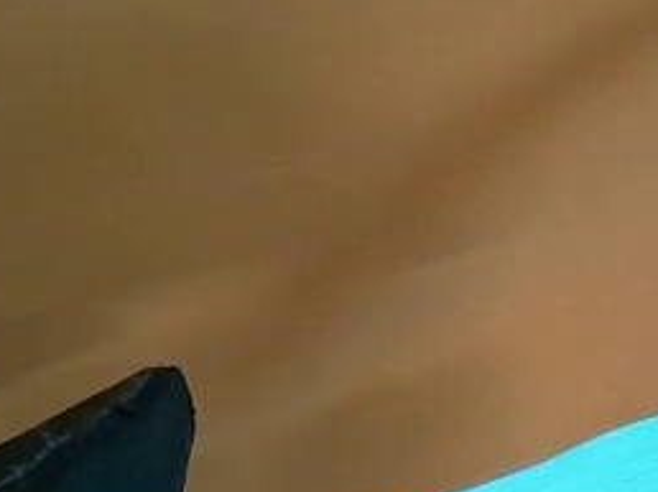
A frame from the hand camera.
Query: Okay, pixel (14, 258) versus pixel (519, 286): which one's closer to the camera?
Result: Pixel (14, 258)
Query: distance pixel (218, 345) and pixel (320, 299)
Measure in cm. A rough figure will do.
Result: 2cm
Query: Report the depth value at pixel (394, 210). Measure in cm. A rough figure will do.
Result: 18cm
Query: Check whether the distance from the camera to pixel (605, 26) exceeds 9cm.
Result: Yes
Query: What's the distance from my viewpoint to pixel (320, 299)? Measure in cm. A rough figure will do.
Result: 18cm
Query: What's the depth to pixel (218, 345)? Measure in cm. A rough figure will do.
Result: 18cm
Query: In the actual world, pixel (394, 210) is how far from pixel (519, 286)? Measure in cm. A rough figure will do.
Result: 3cm
